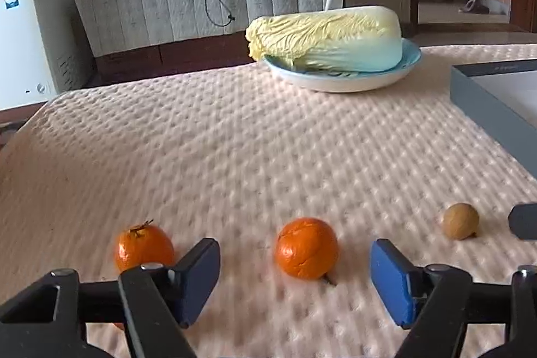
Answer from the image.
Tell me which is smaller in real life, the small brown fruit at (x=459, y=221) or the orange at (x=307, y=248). the small brown fruit
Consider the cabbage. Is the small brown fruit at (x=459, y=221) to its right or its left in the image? right
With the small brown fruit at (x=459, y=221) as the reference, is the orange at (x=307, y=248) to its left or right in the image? left
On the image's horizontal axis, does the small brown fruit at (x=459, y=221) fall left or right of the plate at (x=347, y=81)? right
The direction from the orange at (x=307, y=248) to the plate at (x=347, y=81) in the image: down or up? up
